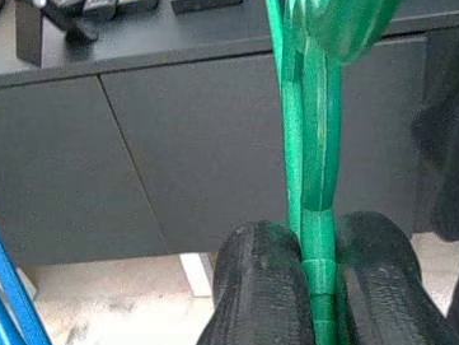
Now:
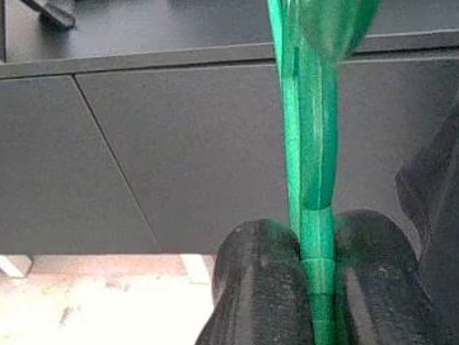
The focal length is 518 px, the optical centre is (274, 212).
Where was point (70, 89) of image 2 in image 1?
[95, 89]
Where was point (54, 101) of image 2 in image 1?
[80, 102]
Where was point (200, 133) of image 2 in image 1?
[206, 124]
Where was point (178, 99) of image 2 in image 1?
[188, 93]
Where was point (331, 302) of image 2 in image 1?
on the gripper
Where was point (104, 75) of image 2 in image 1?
[126, 75]
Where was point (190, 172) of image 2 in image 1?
[197, 164]
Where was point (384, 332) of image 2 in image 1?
on the gripper
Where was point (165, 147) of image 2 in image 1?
[176, 140]
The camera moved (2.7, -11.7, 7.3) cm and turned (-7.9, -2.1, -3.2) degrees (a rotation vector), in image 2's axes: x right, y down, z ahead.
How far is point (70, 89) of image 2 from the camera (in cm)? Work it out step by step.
Match in image 1: (95, 89)
Lens distortion: small
With the camera's turn undone = (95, 89) rotated by (7.9, 2.1, 3.2) degrees = (118, 3)
Disparity in y = 3 - 89 = -86 px
Pixels from centre = 3 - 212 = -209 px
Depth = (focal length * move down - pixels from centre * move ahead) / disparity = (518 * (-11.7) - (-209) * 7.3) / (-86) = (-6060.6 - (-1525.7)) / (-86) = -4534.9 / (-86) = 52.7 cm
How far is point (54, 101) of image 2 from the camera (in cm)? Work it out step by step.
Match in image 1: (80, 102)
Lens distortion: small
With the camera's turn undone = (80, 102) rotated by (7.9, 2.1, 3.2) degrees = (102, 16)
Disparity in y = 16 - 101 = -85 px
Pixels from centre = 16 - 212 = -196 px
Depth = (focal length * move down - pixels from centre * move ahead) / disparity = (518 * (-11.7) - (-196) * 7.3) / (-85) = (-6060.6 - (-1430.8)) / (-85) = -4629.8 / (-85) = 54.5 cm
